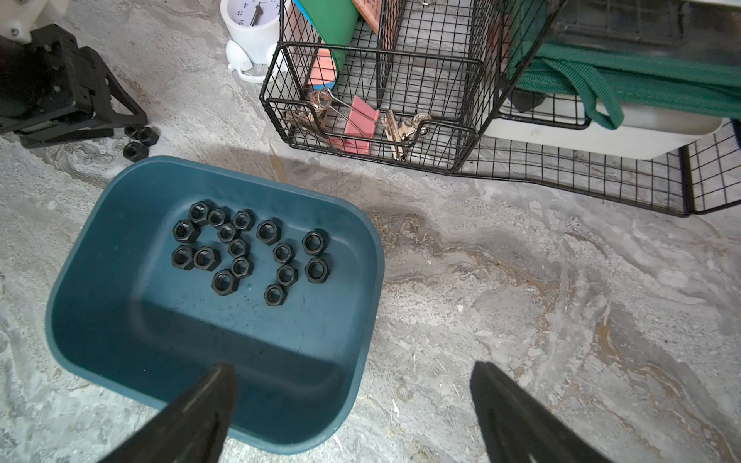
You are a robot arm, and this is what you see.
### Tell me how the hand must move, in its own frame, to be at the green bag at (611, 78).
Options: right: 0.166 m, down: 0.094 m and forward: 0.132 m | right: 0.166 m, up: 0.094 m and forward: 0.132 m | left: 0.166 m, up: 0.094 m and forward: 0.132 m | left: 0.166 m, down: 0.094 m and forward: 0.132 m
right: 0.166 m, up: 0.094 m and forward: 0.132 m

